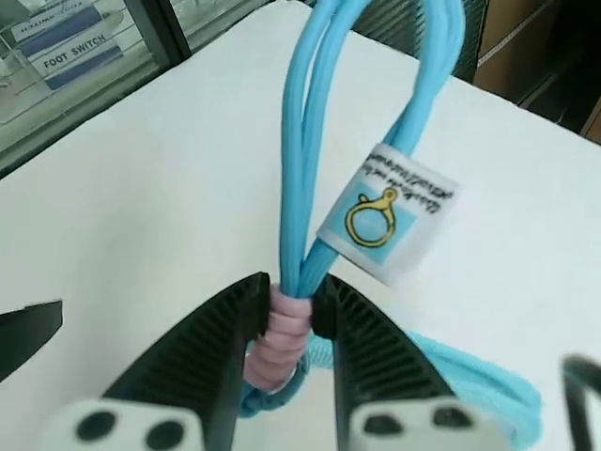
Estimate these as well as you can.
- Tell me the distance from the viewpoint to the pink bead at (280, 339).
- about 13.4 cm
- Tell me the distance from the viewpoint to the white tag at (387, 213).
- about 11.7 cm
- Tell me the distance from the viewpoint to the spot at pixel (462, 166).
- about 43.2 cm
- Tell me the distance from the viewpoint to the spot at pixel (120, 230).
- about 44.7 cm
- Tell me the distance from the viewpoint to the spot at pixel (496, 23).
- about 97.3 cm
